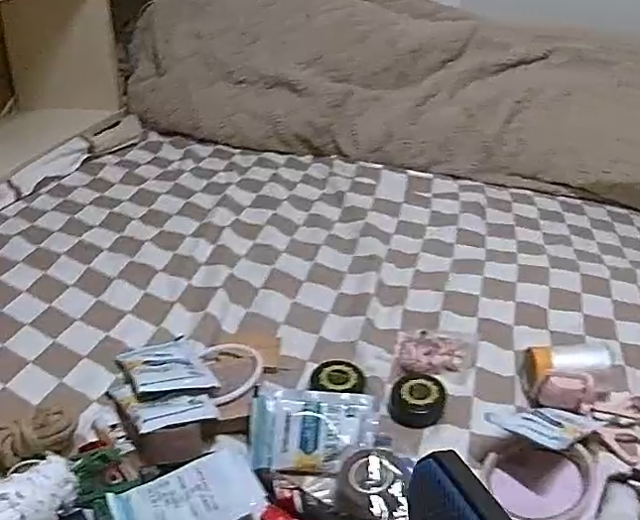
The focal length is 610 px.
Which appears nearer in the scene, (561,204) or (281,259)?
(281,259)

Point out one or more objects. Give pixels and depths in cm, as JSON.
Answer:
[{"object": "checkered bed", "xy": [247, 233], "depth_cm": 73.7}]

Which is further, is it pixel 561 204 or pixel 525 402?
pixel 561 204

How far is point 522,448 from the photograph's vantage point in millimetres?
447

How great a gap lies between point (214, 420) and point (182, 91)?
2.165 feet

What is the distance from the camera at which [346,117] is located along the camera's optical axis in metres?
0.933

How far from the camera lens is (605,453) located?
0.455m

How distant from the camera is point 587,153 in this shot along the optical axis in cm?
85.4

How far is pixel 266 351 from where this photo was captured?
0.558 metres

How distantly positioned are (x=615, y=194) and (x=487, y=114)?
22.9 centimetres

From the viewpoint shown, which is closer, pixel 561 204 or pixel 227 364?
pixel 227 364

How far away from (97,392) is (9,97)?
845 millimetres

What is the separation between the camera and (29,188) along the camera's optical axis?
78.1 cm

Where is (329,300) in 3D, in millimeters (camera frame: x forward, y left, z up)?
(636, -11, -41)

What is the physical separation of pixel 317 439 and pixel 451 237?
1.265 feet

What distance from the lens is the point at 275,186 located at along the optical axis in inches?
33.58

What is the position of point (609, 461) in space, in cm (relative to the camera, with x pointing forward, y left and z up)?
(44.6, -24.8, -15.6)

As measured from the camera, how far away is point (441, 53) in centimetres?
94.4
